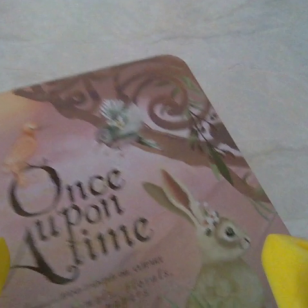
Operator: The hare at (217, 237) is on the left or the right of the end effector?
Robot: right
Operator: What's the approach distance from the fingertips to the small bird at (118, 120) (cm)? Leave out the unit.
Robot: 7.1
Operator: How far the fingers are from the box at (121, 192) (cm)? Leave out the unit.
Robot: 3.7
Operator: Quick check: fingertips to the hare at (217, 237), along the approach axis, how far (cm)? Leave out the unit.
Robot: 2.1
